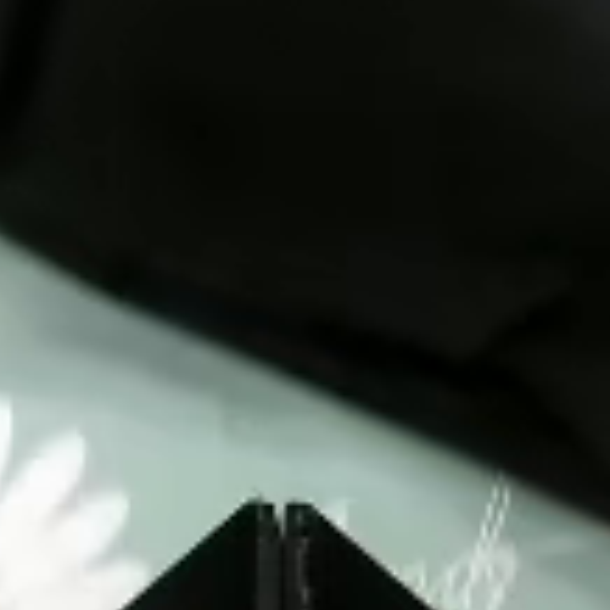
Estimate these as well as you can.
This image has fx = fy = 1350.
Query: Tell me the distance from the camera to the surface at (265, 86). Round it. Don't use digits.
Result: Thirty-four centimetres
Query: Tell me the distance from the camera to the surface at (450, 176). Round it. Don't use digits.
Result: Thirty-seven centimetres
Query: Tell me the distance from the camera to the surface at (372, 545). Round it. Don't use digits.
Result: Thirty-seven centimetres
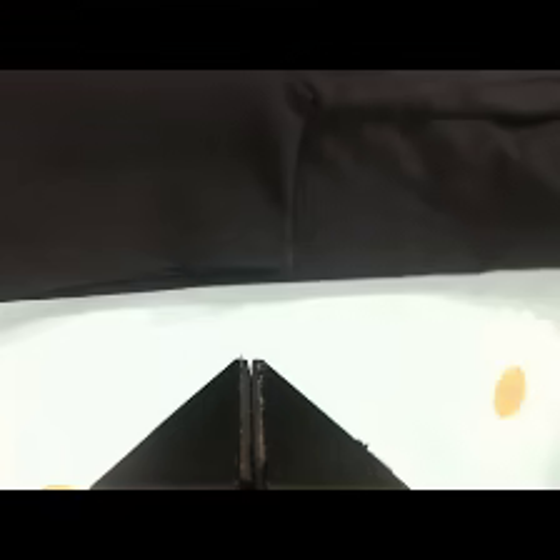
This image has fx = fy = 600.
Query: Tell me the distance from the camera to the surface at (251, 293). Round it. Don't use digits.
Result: Thirty-one centimetres
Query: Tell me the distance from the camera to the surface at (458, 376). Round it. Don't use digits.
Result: Thirty-nine centimetres
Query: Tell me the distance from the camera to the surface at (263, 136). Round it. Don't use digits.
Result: Thirty centimetres
